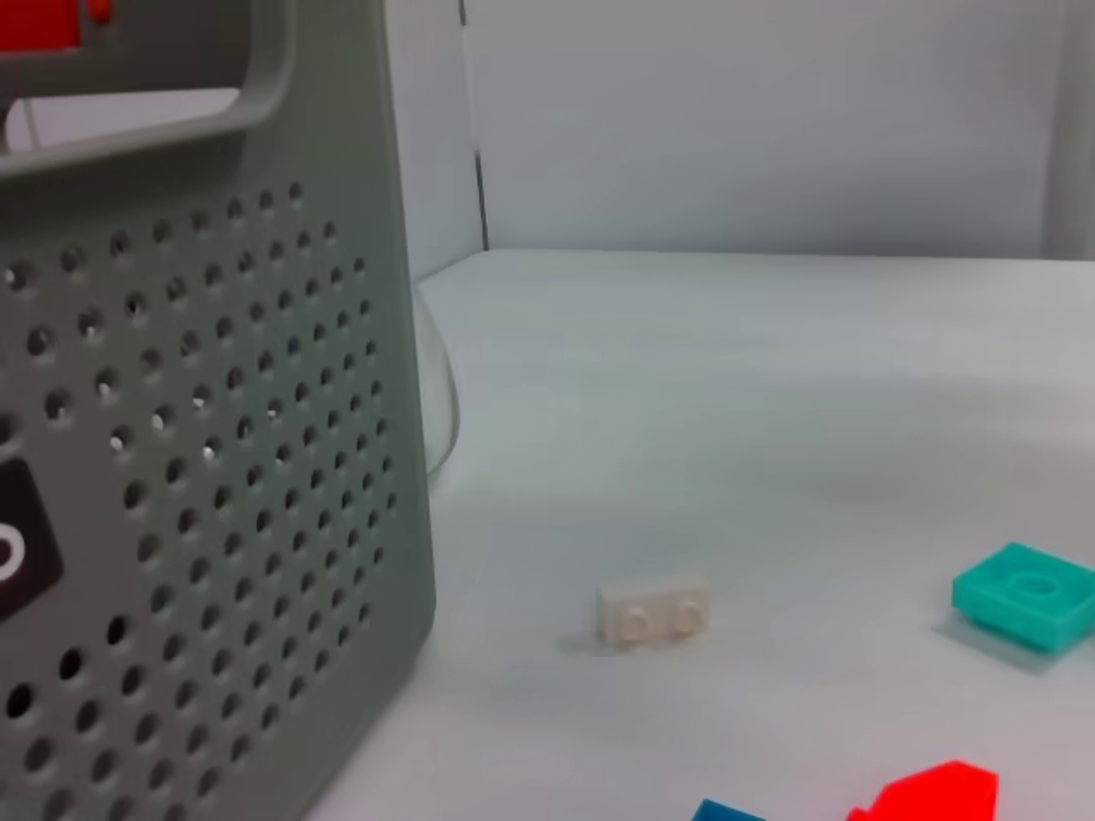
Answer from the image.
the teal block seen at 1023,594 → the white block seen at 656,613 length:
101 millimeters
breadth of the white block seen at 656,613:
18 millimeters
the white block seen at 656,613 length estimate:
33 millimeters
